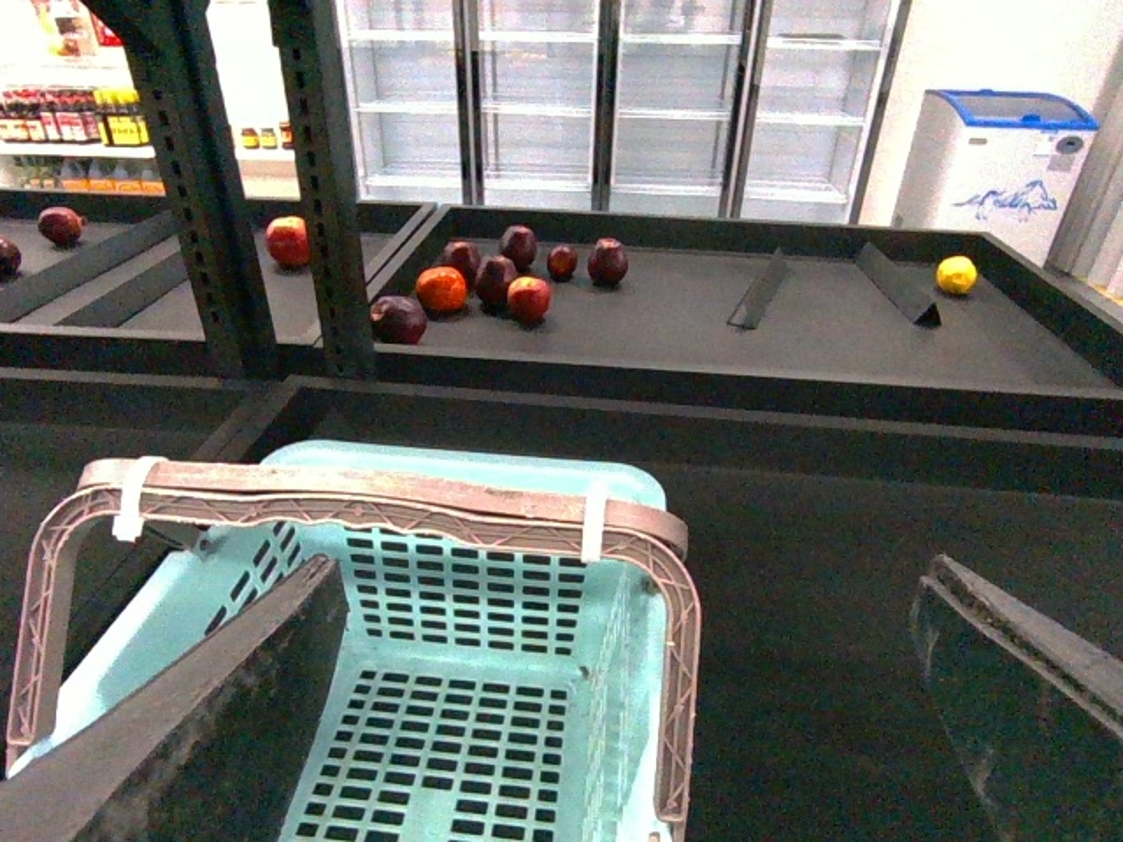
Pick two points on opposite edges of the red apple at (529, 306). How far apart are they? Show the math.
True span ≈ 8.2 cm
Endpoints: (529, 276), (529, 323)
Span in pixels = 323 - 276 = 47 px
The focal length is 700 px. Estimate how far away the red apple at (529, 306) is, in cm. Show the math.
Distance from the camera = focal length · true span / span in pixels = 700 · 8.2 / 47 = 122.1 cm
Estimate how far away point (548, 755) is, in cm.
51.4
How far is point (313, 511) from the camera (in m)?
0.306
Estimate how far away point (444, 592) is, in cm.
55.9
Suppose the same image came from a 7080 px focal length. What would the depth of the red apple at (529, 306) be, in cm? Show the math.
Distance from the camera = focal length · true span / span in pixels = 7080 · 8.2 / 47 = 1235.2 cm
